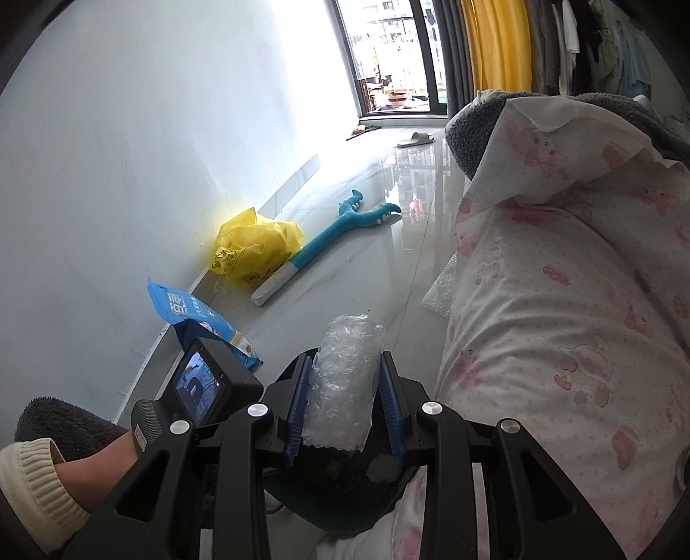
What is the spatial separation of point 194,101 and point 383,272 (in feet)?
3.003

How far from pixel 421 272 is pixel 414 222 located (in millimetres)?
260

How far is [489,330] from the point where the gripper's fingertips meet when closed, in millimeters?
138

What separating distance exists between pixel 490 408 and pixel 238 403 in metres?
0.174

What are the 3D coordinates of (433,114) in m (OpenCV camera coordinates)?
(0.708, -1.398, 1.674)

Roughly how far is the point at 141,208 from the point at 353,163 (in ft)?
3.799

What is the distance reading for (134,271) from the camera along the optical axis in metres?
0.625

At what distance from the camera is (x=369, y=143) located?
157.6 cm

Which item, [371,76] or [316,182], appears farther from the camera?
[371,76]

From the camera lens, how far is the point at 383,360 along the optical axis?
10.9cm

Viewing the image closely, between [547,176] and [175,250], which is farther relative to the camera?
[175,250]

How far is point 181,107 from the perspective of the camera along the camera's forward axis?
0.611m

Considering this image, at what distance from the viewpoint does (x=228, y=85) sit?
74.6 cm

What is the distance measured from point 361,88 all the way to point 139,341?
226.5 centimetres

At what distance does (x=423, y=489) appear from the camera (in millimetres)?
163

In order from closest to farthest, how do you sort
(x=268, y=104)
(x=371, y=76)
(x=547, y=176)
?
(x=547, y=176) < (x=268, y=104) < (x=371, y=76)

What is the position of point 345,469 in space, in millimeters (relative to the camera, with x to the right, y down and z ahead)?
(2, 370, 458)

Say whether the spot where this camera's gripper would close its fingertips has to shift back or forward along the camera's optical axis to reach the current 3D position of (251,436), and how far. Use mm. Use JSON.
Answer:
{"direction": "back", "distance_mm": 66}

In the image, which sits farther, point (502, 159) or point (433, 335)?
point (433, 335)

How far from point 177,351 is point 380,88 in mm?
2794

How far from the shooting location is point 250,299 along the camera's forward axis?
0.882 m

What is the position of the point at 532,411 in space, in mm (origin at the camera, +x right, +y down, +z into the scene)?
(121, 78, 125)

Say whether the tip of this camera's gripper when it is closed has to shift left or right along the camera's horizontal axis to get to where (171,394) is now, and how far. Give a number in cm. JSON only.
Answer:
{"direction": "left", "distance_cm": 14.6}

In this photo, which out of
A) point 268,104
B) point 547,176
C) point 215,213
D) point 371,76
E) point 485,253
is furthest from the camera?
point 371,76

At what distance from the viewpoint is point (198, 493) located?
0.161 feet

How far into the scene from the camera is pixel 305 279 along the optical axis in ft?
2.882

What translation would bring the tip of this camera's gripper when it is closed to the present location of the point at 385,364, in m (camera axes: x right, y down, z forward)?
(0.016, -0.006, -0.023)
